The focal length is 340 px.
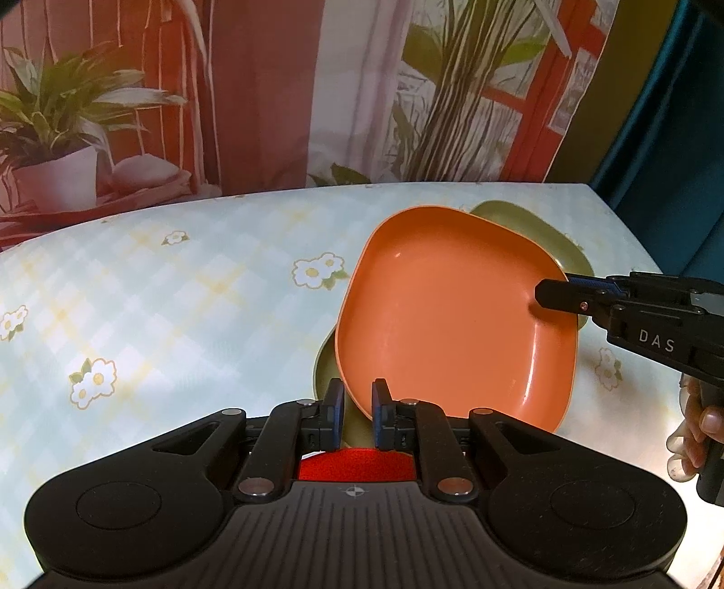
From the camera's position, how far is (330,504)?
0.055 meters

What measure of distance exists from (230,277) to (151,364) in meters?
0.095

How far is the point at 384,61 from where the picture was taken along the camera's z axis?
0.984ft

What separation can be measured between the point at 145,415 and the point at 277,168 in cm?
32.5

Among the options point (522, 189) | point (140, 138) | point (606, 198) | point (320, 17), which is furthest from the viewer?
point (606, 198)

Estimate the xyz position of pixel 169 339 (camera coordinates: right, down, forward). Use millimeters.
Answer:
(-136, 24, 220)

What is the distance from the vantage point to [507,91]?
0.342 metres

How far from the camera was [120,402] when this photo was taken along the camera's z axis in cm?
18.6

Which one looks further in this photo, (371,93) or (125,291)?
(371,93)

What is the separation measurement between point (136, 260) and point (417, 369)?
0.254 m

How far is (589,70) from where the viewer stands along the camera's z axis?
1.011ft

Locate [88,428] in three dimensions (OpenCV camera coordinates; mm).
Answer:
(-185, 85, 168)

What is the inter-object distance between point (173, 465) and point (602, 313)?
0.205 metres

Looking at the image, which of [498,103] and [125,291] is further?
[498,103]

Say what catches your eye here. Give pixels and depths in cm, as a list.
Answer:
- table [181, 290]: 24.6 cm

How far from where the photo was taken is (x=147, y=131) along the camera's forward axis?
29.0 cm

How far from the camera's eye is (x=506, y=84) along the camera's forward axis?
0.335 meters

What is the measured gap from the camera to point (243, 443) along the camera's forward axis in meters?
0.086
